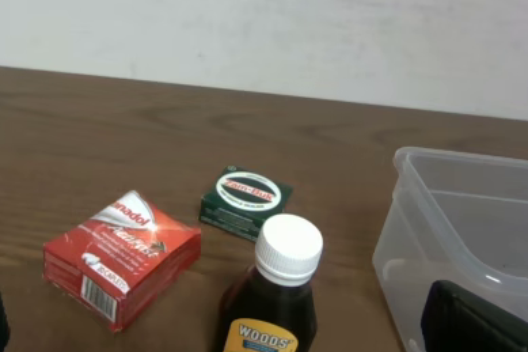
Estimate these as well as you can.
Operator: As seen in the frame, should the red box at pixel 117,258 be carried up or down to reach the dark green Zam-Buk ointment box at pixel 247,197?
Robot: up
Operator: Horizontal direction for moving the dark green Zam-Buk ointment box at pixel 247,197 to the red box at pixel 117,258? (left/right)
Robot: left
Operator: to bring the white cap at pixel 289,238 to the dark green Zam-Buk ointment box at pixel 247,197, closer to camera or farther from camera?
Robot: farther
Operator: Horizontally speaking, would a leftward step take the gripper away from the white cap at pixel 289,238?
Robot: yep
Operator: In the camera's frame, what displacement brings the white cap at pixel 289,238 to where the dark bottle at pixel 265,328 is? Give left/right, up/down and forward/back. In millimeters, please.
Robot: left by 9 / down by 48 / forward by 15
